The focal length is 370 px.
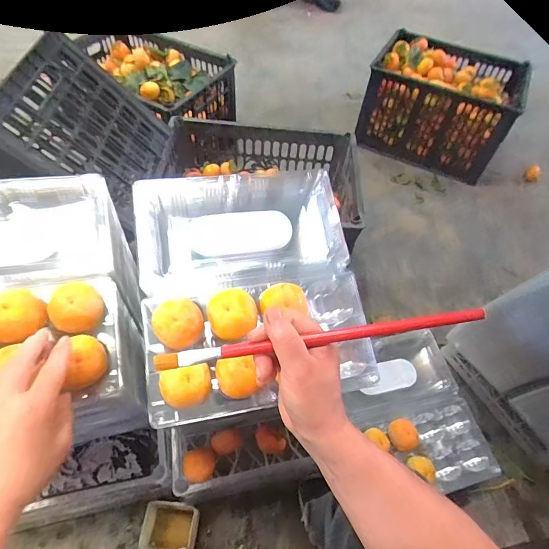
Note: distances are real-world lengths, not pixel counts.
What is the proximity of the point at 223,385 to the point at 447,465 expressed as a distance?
0.539 metres

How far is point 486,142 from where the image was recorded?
114.3cm

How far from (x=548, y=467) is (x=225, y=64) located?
134.8 centimetres

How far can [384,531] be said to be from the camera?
0.300 m

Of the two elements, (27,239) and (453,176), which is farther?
(453,176)

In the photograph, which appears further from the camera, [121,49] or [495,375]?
[121,49]

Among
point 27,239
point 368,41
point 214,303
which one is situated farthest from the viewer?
point 368,41

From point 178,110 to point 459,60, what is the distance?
3.154 ft

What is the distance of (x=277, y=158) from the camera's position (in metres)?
1.034

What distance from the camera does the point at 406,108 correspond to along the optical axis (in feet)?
4.027

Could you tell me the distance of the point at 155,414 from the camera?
1.262ft

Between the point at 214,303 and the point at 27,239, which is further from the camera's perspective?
the point at 27,239

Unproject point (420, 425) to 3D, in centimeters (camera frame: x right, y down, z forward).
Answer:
(28.3, 29.2, 71.3)

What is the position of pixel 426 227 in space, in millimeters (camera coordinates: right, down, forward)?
(492, -152, 1196)

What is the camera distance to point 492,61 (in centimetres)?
121.1

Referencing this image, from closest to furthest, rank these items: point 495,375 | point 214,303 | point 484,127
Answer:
point 214,303 < point 495,375 < point 484,127

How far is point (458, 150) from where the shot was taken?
4.060 feet

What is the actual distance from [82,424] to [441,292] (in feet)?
3.105

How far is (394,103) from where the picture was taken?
4.017 feet

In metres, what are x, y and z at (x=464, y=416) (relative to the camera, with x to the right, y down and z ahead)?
(0.375, 0.280, 0.727)

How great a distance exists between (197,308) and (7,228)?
29.9 centimetres

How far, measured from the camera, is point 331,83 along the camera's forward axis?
1.633 m
